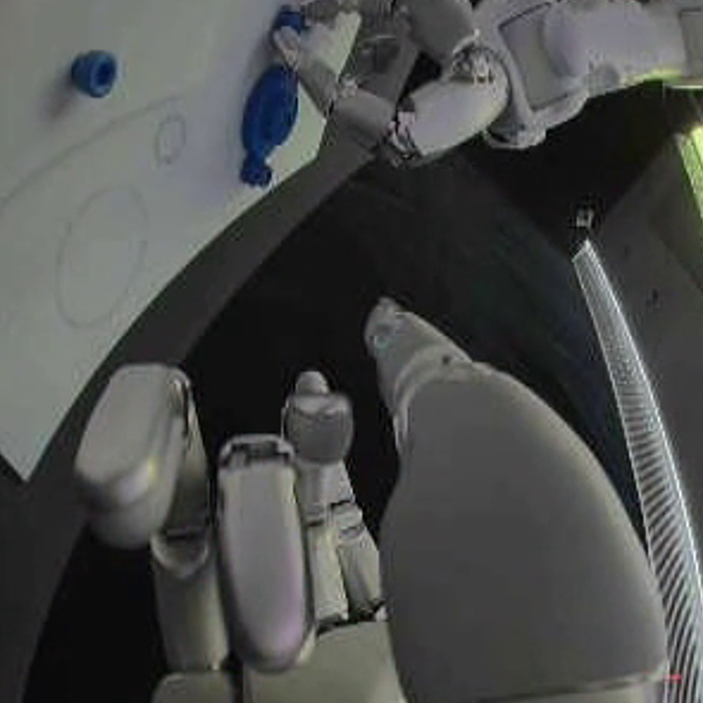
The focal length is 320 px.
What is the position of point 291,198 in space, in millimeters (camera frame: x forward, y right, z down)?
(422, -82, -165)

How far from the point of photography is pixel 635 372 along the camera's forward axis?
1.59m

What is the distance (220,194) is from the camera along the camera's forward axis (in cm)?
24.2

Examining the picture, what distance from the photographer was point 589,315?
2.15 meters

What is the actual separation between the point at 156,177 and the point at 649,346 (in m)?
2.47

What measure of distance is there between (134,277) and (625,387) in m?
2.43

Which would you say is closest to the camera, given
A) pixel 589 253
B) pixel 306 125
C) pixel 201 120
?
pixel 201 120

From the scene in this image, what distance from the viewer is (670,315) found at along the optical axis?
4.657ft

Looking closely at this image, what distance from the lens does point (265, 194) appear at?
335mm

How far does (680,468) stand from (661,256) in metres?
1.31

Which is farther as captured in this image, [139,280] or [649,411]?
[649,411]

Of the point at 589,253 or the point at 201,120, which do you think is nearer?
the point at 201,120

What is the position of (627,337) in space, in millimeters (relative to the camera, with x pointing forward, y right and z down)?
(1735, 1928, -178)

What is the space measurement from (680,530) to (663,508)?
148 mm

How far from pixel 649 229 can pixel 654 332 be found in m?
0.79

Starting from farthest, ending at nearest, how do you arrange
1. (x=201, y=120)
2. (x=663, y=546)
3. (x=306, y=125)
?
(x=663, y=546)
(x=306, y=125)
(x=201, y=120)

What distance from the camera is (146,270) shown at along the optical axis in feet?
0.64

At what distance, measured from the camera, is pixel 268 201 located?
35.7 cm

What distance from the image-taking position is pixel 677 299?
4.564ft

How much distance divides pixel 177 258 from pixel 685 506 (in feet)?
6.71

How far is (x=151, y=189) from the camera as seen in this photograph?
0.544ft

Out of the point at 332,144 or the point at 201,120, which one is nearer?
the point at 201,120

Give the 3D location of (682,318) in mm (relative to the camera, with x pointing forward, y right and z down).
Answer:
(1323, 2029, -296)
